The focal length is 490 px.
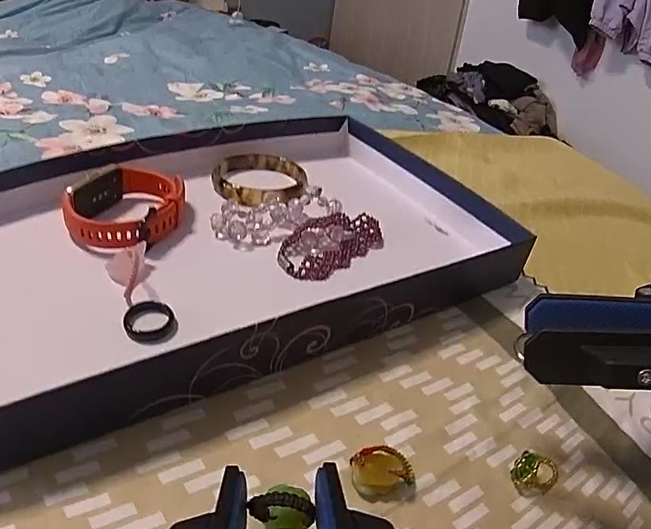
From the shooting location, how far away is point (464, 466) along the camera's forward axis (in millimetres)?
168

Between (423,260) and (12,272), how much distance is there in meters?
0.22

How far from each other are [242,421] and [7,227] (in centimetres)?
19.4

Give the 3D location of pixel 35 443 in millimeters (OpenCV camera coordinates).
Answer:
(-96, 56, 133)

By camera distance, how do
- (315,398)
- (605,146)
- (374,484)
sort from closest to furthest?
(374,484)
(315,398)
(605,146)

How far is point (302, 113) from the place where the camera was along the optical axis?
0.73 meters

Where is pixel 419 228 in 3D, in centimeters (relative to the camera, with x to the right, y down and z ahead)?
(6.0, -2.4, 30.7)

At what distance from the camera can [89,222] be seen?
225mm

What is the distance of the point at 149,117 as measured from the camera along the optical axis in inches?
23.62

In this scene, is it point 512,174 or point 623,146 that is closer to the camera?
point 512,174

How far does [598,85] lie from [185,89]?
1.40 m

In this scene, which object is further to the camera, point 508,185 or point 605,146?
point 605,146

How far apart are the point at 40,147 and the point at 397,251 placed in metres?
0.41

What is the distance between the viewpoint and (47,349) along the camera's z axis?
178 millimetres

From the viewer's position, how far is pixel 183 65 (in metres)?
0.97

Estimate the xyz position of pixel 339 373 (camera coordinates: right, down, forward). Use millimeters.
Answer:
(6, 44, 197)

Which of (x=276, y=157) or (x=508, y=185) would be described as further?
(x=508, y=185)

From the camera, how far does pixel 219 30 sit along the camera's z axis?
126.6 centimetres

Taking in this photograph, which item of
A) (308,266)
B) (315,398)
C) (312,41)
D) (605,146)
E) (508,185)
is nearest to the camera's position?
(315,398)

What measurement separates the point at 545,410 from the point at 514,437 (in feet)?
0.09

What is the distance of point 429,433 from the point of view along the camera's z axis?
17.9 centimetres

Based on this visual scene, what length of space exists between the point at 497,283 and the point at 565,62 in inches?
66.37

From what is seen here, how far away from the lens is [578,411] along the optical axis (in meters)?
0.20
